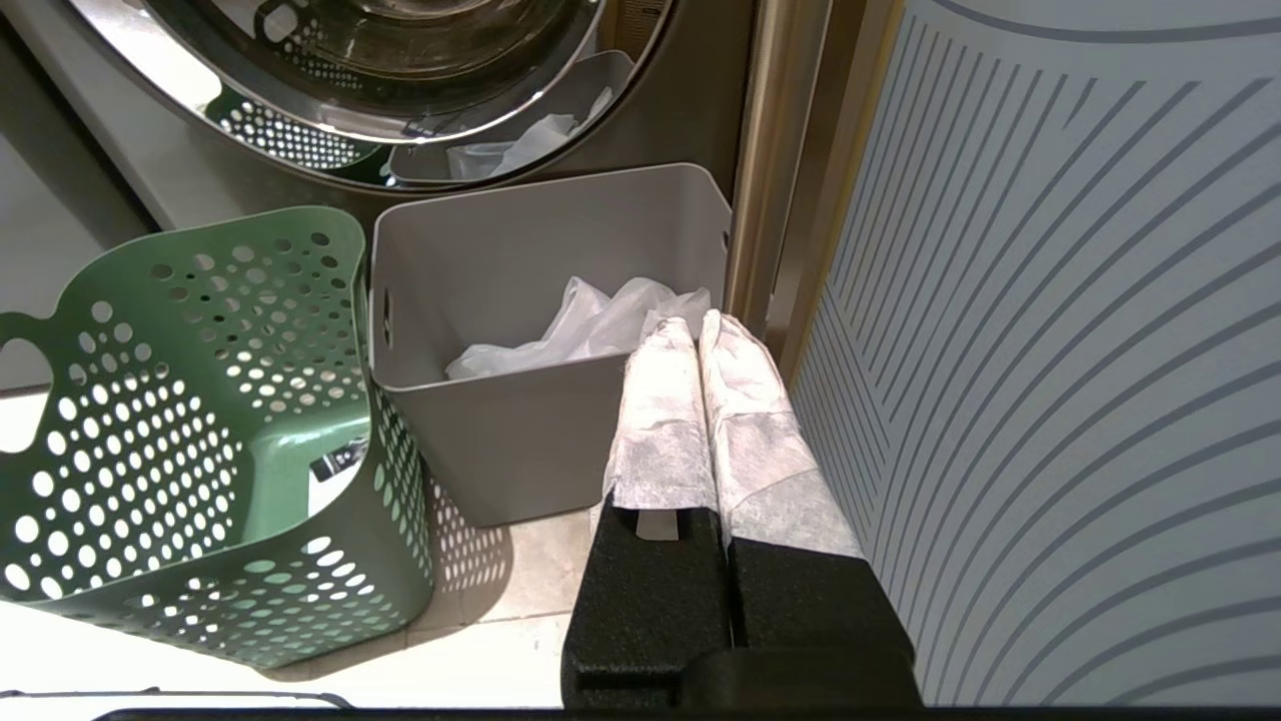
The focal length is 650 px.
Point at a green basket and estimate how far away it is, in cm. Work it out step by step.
Position in the image: (166, 547)
Edges: (154, 236), (235, 659)
Span in pixels = √((235 − 154)² + (659 − 236)²) = 431 px
Real span ≈ 42.1 cm
Distance = focal length × real span ÷ span in pixels = 650 × 42.1 ÷ 431 = 63.5 cm
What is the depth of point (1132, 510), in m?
0.18
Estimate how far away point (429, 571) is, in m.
0.67
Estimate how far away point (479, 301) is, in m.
0.80
